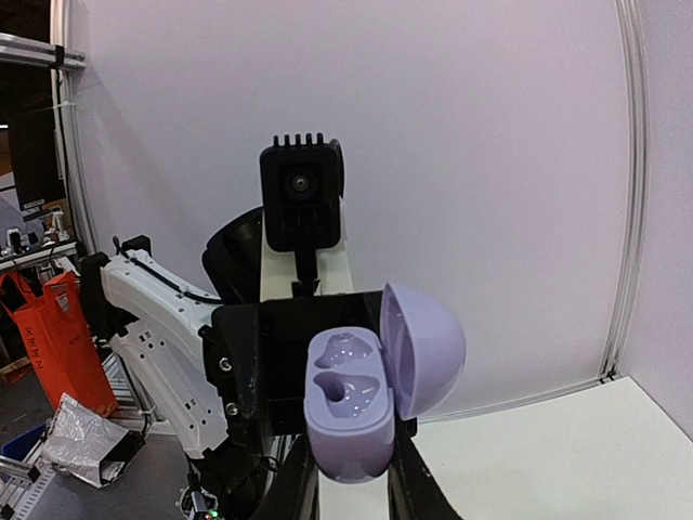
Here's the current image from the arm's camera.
Query: Need depth of point (532, 278) from the camera.
Result: 61.9 centimetres
Query: nearer the camera? point (86, 465) or point (49, 269)
Result: Point (86, 465)
Query: I'd like to know the distance between point (650, 423) and point (61, 134).
Result: 119.0 centimetres
Query: what is distance of point (435, 169) to the camera
Result: 55.5 centimetres
